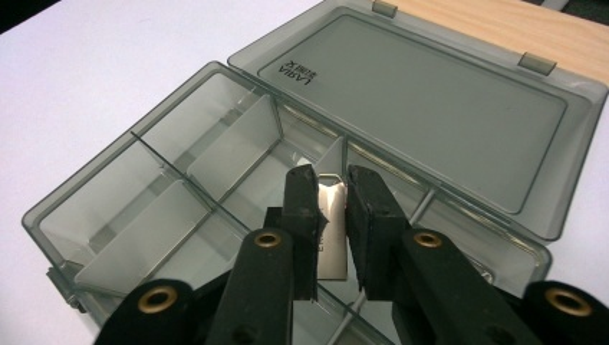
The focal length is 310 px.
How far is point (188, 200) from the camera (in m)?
0.16
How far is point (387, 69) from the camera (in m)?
0.22
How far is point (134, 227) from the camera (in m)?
0.14
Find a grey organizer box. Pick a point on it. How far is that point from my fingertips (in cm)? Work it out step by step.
Where the fingertips would meet: at (328, 190), depth ≈ 11.2 cm
Grey organizer box: at (362, 88), depth ≈ 21.0 cm
Forward = object depth - fingertip depth = 21.0 - 11.2 = 9.8 cm
Right of the fingertips ≈ 3.1 cm
Down from the fingertips ≈ -6.3 cm
Total distance = √(forward² + right² + down²) = √(9.8² + 3.1² + (-6.3)²) = 12.1 cm
